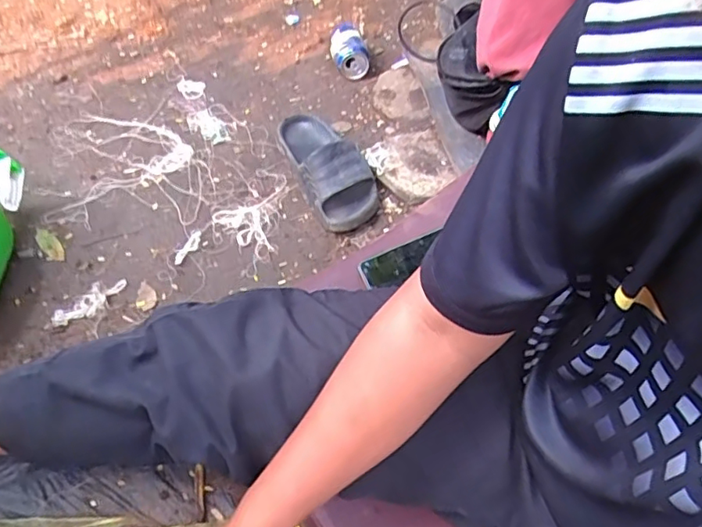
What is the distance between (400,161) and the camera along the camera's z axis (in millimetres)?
925

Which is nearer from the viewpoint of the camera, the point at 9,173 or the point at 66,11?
the point at 9,173

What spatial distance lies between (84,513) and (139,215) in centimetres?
44.6

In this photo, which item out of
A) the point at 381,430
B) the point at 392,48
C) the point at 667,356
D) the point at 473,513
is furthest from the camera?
the point at 392,48

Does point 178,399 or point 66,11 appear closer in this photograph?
point 178,399

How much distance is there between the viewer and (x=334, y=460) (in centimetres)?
45.0

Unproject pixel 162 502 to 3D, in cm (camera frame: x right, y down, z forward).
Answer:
(-20.6, 26.2, 61.7)

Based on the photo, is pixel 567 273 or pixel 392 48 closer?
pixel 567 273

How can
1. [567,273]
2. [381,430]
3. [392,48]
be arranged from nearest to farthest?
[567,273] → [381,430] → [392,48]

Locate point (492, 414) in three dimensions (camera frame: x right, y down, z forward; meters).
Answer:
(0.124, 0.131, 0.491)

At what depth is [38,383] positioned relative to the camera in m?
0.548

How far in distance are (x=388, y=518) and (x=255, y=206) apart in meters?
0.531

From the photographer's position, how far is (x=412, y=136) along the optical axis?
0.962 metres

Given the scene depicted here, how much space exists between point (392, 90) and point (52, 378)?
75.1 centimetres

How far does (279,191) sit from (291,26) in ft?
1.633

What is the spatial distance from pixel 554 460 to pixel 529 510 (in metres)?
0.089

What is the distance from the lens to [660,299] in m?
0.288

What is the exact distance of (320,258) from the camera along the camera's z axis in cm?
84.0

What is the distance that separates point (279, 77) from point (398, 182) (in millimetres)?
385

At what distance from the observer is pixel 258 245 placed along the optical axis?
0.856 metres

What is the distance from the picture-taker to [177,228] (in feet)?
2.853

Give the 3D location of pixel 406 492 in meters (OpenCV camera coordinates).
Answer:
(0.051, 0.208, 0.509)

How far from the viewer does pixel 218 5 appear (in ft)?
4.114
